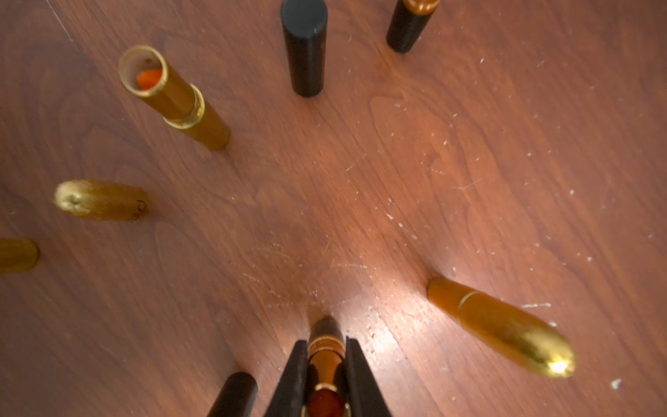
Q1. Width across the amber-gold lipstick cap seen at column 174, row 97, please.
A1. 1.6 centimetres

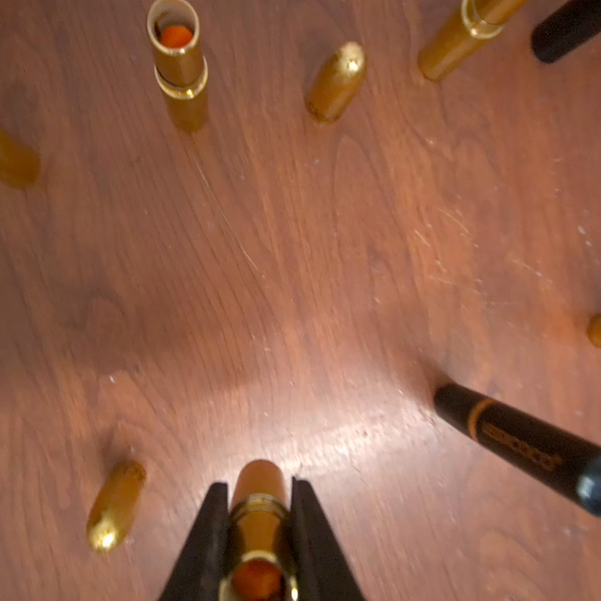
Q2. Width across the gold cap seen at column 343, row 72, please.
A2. 1.8 centimetres

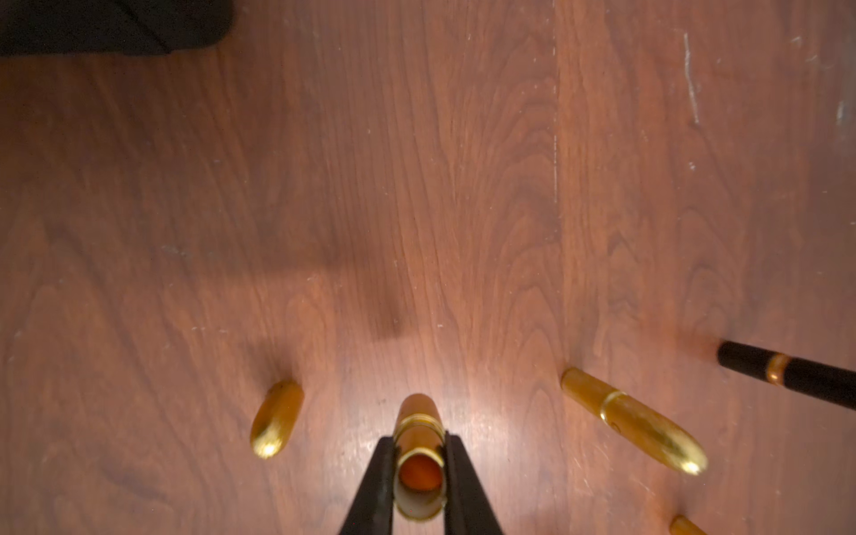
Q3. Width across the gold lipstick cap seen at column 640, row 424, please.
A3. 1.8 centimetres

